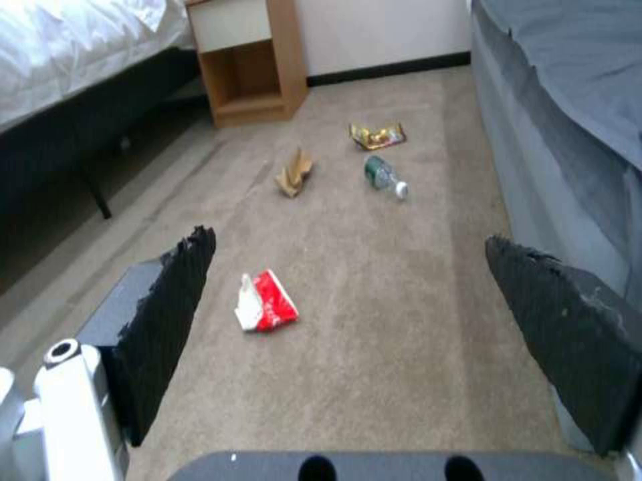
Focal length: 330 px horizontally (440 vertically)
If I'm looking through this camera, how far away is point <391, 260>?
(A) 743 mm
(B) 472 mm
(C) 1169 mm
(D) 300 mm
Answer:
A
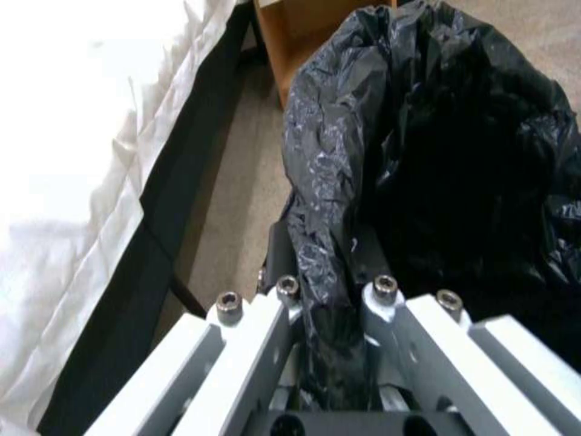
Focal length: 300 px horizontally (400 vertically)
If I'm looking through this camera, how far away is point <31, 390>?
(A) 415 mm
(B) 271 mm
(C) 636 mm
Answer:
B
